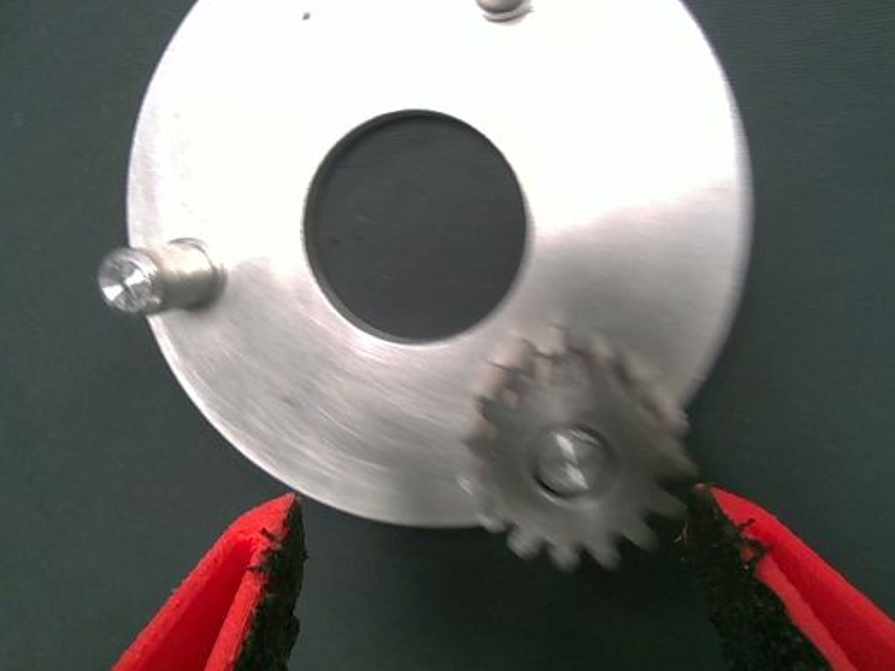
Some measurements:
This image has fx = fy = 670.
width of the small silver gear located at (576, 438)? 3.4 cm
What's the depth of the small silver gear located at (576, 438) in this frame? 11.7 cm
